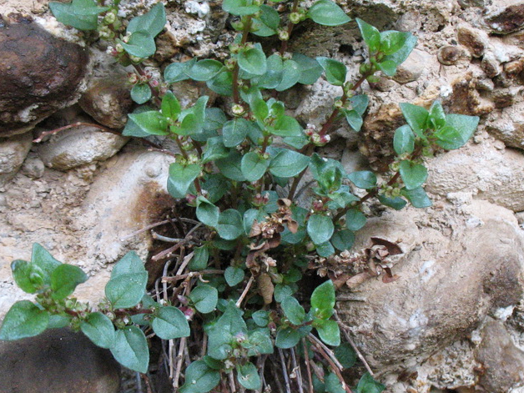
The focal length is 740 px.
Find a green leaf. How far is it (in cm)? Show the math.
Position in the image: (127, 282)
Edge pixels: (118, 308), (135, 253)
Span in the image = sqrt((135 - 118)^2 + (308 - 253)^2) = 58 px
Real span ≈ 2.5 cm
Depth = focal length * real span / span in the image = 740 * 2.5 / 58 = 31.9 cm
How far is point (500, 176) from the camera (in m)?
0.396
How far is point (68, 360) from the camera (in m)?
0.355
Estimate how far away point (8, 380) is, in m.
0.350
